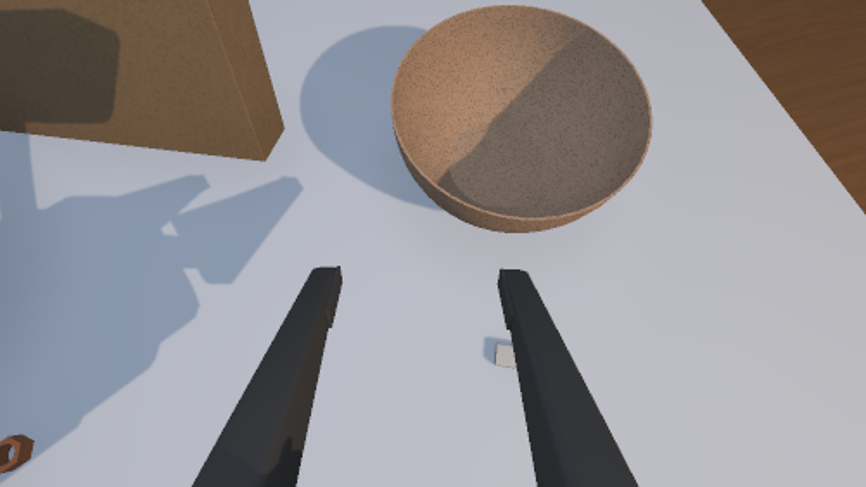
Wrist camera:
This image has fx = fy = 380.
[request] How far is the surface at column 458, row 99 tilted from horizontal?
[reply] 49 degrees
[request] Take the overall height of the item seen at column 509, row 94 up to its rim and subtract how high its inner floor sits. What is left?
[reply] 6 cm
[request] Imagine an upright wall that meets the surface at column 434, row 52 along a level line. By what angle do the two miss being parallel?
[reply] 8 degrees
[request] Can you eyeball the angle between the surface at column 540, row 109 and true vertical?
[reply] 43 degrees
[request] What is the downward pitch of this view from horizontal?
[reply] 73 degrees
